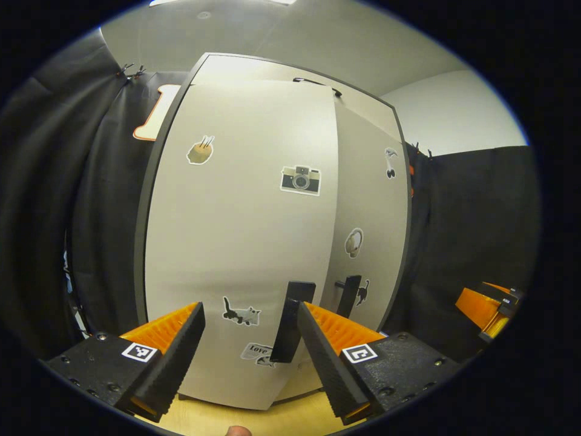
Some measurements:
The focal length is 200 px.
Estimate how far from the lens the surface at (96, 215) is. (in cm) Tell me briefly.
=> It's roughly 40.3 cm from the lens.
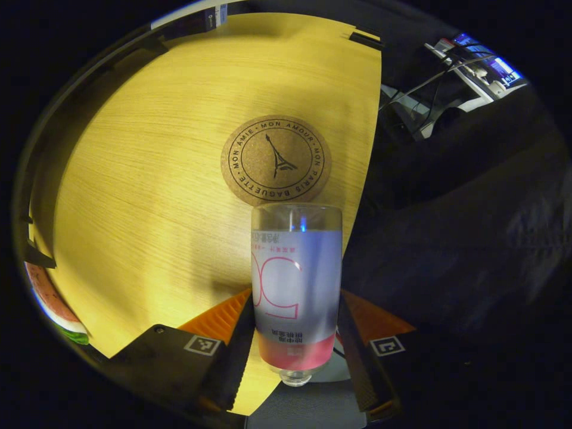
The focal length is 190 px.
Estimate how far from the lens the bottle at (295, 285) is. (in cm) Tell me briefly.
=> It's roughly 9.3 cm from the lens.
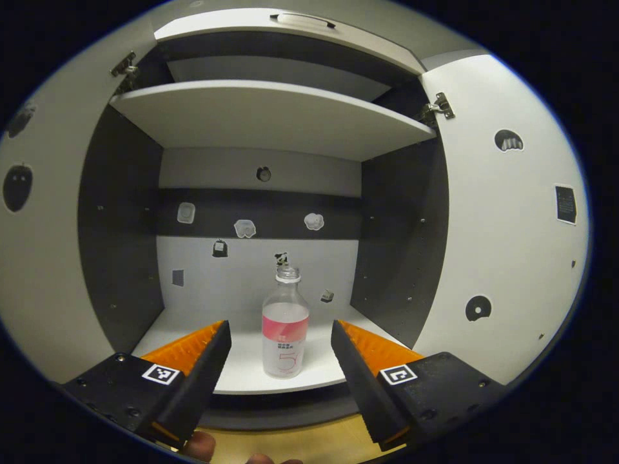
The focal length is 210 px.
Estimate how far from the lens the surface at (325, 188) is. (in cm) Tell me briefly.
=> It's roughly 47.0 cm from the lens.
